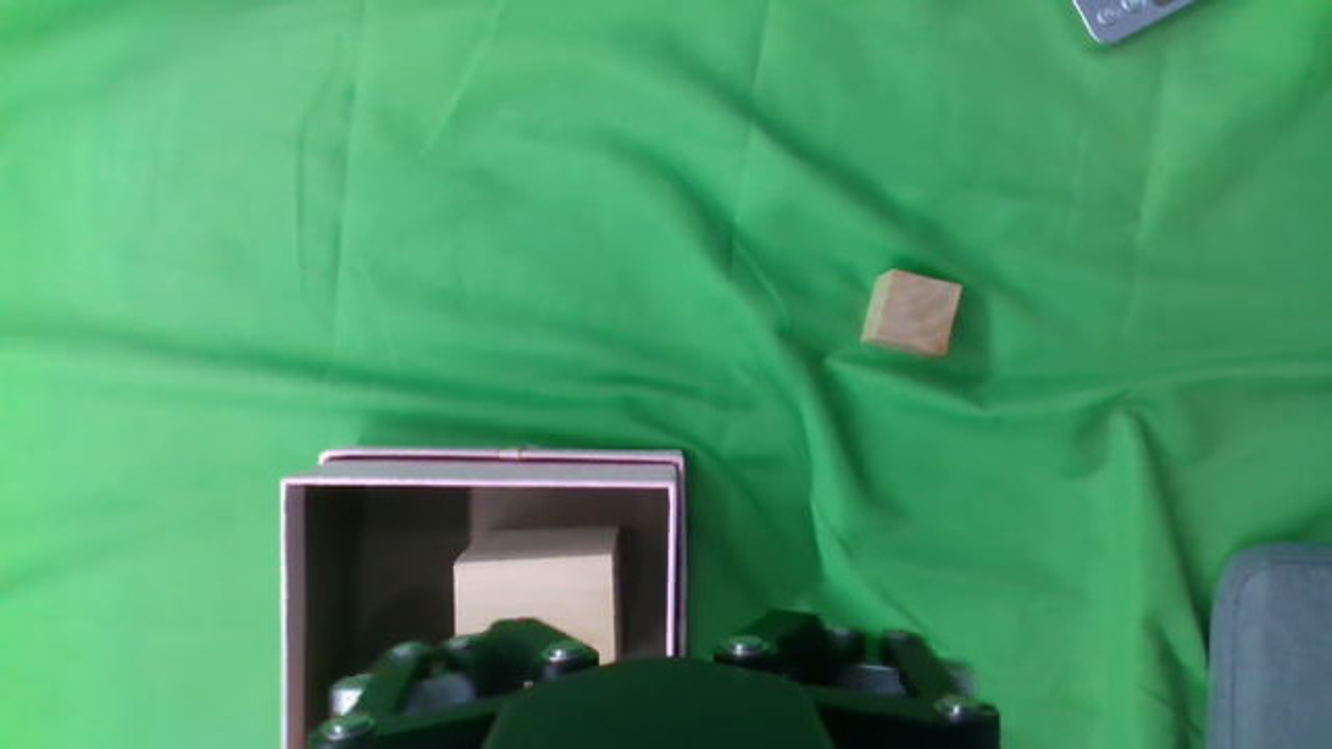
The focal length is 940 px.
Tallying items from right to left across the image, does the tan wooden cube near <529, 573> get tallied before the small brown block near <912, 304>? no
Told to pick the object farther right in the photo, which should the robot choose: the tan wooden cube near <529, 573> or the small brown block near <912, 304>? the small brown block
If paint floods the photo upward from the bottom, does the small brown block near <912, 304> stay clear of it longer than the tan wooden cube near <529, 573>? yes
